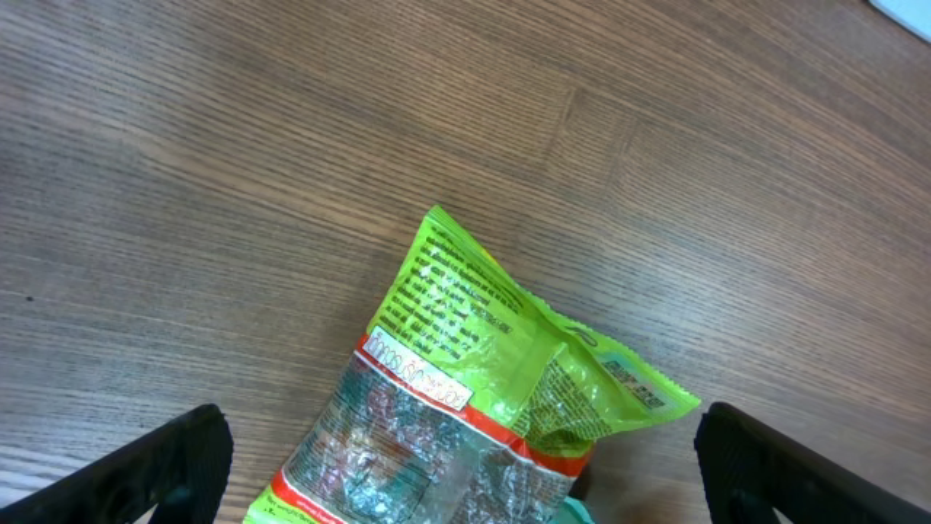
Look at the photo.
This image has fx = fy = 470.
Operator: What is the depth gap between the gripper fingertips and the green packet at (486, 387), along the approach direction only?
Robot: The green packet at (486, 387) is 3.1 in ahead.
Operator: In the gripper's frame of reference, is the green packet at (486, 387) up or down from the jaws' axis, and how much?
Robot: It's 2.2 in down in the gripper's frame.
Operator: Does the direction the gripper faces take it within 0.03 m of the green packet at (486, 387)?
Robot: no
